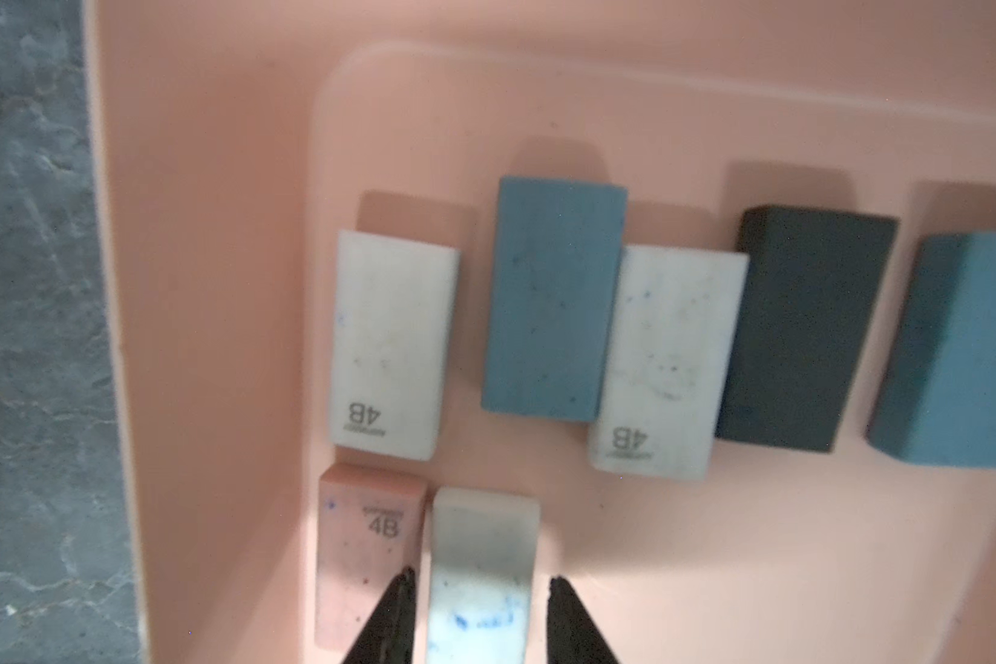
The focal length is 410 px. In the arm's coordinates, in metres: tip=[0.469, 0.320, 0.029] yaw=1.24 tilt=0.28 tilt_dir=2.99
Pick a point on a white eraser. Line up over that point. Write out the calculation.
White eraser: pixel (480, 604)
Spot straight below the gripper: (490, 590)
Error right in the picture: about -0.002 m
Error up in the picture: about -0.004 m
Picture right, in the arm's axes = (cos(yaw), sin(yaw)) = (cos(1.24), sin(1.24)) = (0.325, 0.946)
Picture up, in the arm's axes = (-sin(yaw), cos(yaw)) = (-0.946, 0.325)
Move = error right * picture right + error up * picture up = -0.002 * (0.325, 0.946) + (-0.004) * (-0.946, 0.325) = (0.003, -0.003) m
Target = tip + move = (0.469, 0.320) + (0.003, -0.003) = (0.472, 0.317) m
Length of the move = sqrt(0.003^2 + (-0.003)^2) = 0.004 m
Lined up before the move (within 0.02 m)? 0.004 < 0.02, so yes
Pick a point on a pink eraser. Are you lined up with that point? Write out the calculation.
Pink eraser: pixel (367, 553)
Spot straight below the gripper: (490, 590)
Error right in the picture: about -0.029 m
Error up in the picture: about 0.008 m
Picture right, in the arm's axes = (cos(yaw), sin(yaw)) = (cos(1.24), sin(1.24)) = (0.325, 0.946)
Picture up, in the arm's axes = (-sin(yaw), cos(yaw)) = (-0.946, 0.325)
Move = error right * picture right + error up * picture up = -0.029 * (0.325, 0.946) + 0.008 * (-0.946, 0.325) = (-0.017, -0.025) m
Target = tip + move = (0.469, 0.320) + (-0.017, -0.025) = (0.452, 0.295) m
Length of the move = sqrt((-0.017)^2 + (-0.025)^2) = 0.030 m
Lined up (within 0.02 m)? 0.030 >= 0.02, so no
